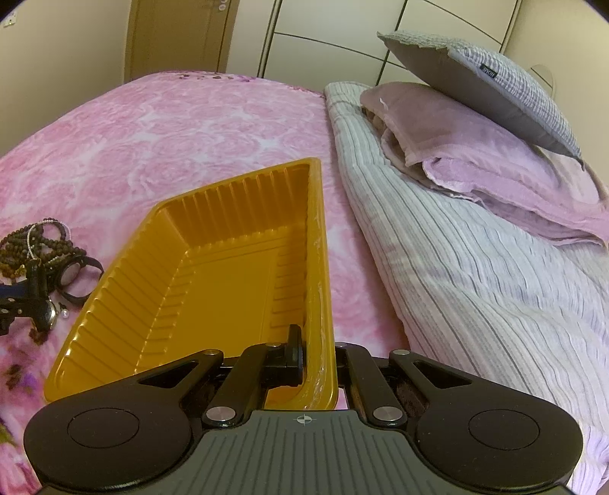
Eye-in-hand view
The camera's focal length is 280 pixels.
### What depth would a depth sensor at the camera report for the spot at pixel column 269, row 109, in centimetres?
77.2

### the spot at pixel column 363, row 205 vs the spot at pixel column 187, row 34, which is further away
spot at pixel column 187, row 34

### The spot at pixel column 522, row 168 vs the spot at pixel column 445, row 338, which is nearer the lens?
spot at pixel column 445, row 338

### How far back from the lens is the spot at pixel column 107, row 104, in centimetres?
58.8

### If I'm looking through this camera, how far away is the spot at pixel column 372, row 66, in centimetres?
168.7

